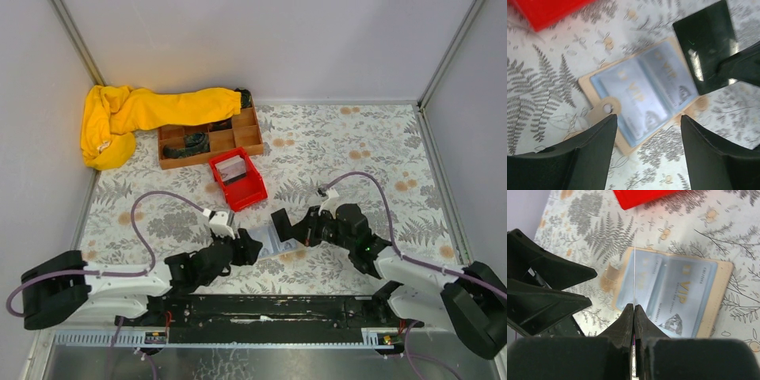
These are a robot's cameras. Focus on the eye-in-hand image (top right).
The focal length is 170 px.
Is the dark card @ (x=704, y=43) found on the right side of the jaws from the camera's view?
yes

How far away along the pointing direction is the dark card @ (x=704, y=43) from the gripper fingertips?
approx. 6.8 cm

